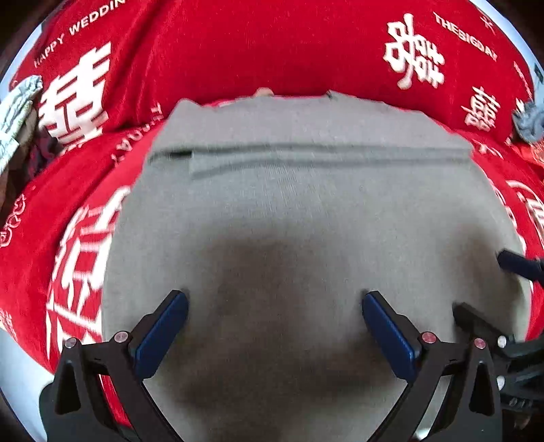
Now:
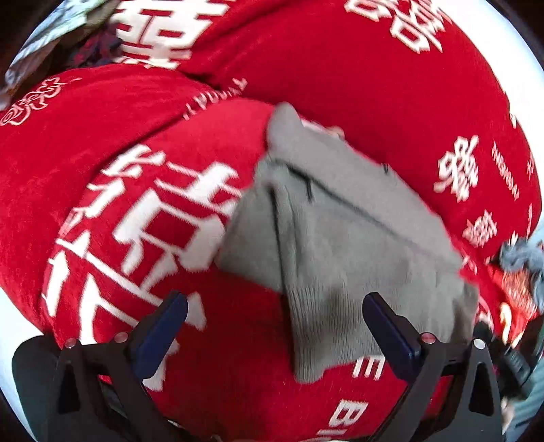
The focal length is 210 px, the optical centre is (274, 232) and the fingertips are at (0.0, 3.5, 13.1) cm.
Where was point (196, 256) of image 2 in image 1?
[97, 275]
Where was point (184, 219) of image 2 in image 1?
[92, 249]
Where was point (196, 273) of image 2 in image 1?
[98, 289]
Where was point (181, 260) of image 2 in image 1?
[91, 283]
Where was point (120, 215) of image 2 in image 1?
[63, 268]
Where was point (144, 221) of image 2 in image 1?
[73, 265]
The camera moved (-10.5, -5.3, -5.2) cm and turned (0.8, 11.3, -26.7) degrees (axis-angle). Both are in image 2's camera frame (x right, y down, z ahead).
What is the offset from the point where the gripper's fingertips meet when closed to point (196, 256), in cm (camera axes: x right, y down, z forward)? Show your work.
Match in image 1: (97, 275)
Lens distortion: too large to triangulate
Estimated depth ≈ 14.3 cm
Right of the camera ≈ -5.6 cm
Down from the camera ≈ 1.8 cm
From the fingertips = (right, down, depth) − fingertips = (-5.6, 1.8, 14.3) − (0.0, 3.5, 13.1) = (-5.6, -1.7, 1.2) cm
Between the fingers? no
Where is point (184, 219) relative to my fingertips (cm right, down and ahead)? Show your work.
Match in image 1: (92, 249)
Lens distortion: too large to triangulate
Estimated depth ≈ 15.3 cm
Right of the camera ≈ -7.0 cm
Down from the camera ≈ -1.0 cm
From the fingertips = (right, down, depth) − fingertips = (-7.0, -1.0, 15.3) − (0.0, 3.5, 13.1) = (-7.0, -4.5, 2.2) cm
Between the fingers? no
